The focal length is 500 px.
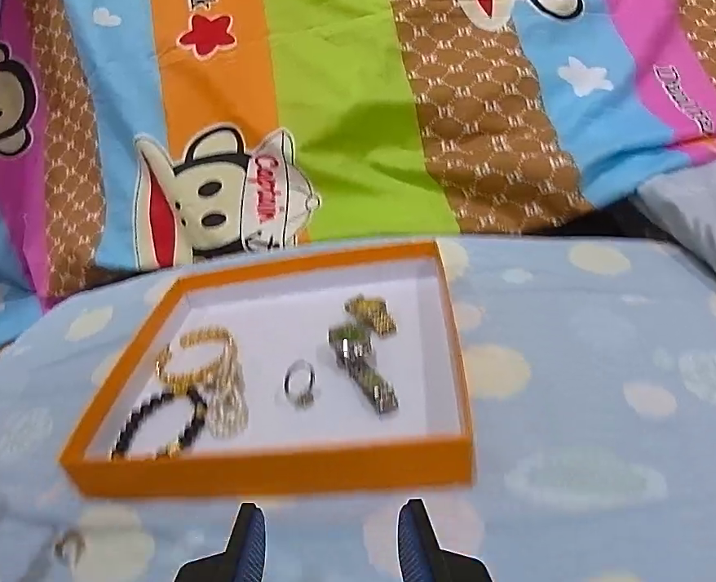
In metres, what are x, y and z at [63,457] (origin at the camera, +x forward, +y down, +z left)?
(0.222, 0.081, 0.155)

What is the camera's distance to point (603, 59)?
0.52 m

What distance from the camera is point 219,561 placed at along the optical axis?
8.4 centimetres

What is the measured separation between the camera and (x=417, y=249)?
378mm

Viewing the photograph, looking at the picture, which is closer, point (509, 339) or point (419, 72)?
point (509, 339)

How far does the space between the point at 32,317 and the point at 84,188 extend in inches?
7.59

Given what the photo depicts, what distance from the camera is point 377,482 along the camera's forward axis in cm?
20.7

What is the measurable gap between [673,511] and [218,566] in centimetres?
18.8

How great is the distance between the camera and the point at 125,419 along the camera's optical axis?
0.29 meters

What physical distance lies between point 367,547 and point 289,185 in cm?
43.7

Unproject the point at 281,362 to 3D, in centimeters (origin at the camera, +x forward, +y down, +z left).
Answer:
(31.8, 4.5, 4.9)

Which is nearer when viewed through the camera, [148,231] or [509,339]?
[509,339]

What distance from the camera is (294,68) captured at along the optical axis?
543 millimetres

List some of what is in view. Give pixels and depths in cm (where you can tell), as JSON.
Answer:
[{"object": "black bead bracelet", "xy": [157, 422]}, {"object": "striped cartoon-monkey blanket", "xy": [329, 51], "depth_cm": 53.9}, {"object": "gold bangle", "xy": [198, 357]}, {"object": "orange-rimmed white tray", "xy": [263, 463], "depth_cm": 20.6}, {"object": "silver ring", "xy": [300, 385]}, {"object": "small gold earring", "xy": [73, 546], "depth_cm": 20.5}]

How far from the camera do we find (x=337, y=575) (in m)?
0.17

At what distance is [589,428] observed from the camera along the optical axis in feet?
0.73

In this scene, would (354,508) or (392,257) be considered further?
(392,257)

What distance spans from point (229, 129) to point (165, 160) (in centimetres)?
8.0
